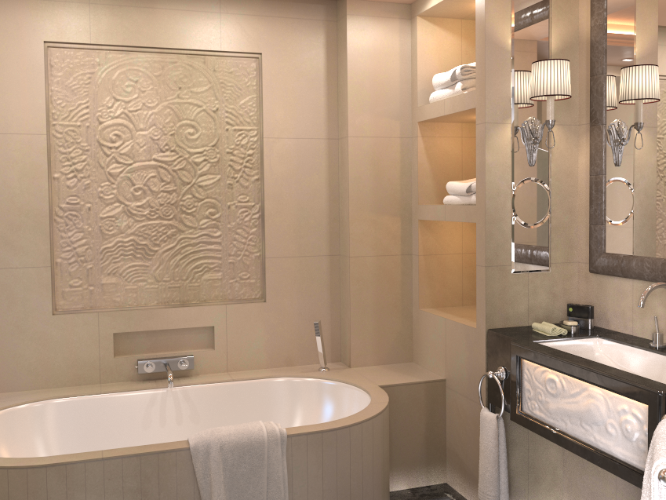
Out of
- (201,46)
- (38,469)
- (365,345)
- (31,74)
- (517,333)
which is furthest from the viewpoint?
(365,345)

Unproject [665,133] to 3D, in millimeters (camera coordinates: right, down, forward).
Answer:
(1305, -459, 2724)

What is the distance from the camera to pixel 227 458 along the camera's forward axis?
102 inches

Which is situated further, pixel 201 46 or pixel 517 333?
pixel 201 46

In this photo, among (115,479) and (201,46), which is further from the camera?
(201,46)

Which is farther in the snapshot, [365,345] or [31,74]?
[365,345]

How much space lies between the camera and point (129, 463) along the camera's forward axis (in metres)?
2.53

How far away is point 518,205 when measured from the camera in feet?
10.3

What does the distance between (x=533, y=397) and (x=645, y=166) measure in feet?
3.43

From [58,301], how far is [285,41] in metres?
1.77

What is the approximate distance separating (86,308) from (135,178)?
69 cm

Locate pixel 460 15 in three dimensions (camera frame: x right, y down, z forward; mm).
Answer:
(678, -1251, 3682)

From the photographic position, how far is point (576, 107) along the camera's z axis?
10.6 feet

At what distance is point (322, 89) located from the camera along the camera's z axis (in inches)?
148

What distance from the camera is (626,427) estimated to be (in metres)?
2.29

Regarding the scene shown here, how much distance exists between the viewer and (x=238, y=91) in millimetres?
3647

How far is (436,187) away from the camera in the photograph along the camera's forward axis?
149 inches

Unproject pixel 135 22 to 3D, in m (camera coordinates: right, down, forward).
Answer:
(-0.99, -1.13, 3.43)

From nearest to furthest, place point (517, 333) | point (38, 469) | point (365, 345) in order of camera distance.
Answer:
point (38, 469)
point (517, 333)
point (365, 345)

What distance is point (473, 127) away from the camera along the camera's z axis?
383 cm

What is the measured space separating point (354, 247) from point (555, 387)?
4.62 feet

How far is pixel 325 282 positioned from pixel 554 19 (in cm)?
176

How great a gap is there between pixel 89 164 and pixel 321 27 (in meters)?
1.42
